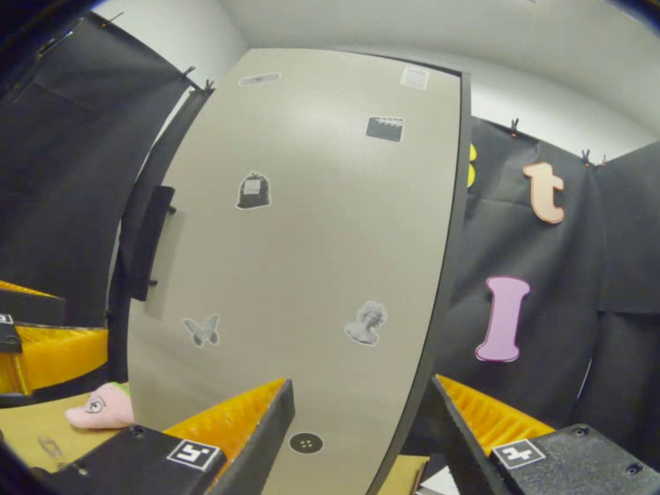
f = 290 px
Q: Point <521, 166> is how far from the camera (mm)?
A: 786 millimetres.
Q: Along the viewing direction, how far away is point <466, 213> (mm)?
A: 775 millimetres.
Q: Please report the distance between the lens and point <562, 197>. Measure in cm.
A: 72.4 centimetres.
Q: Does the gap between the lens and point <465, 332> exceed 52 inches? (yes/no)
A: No.
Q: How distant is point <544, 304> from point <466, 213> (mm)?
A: 397 millimetres.
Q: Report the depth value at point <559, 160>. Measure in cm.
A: 76.1 centimetres.
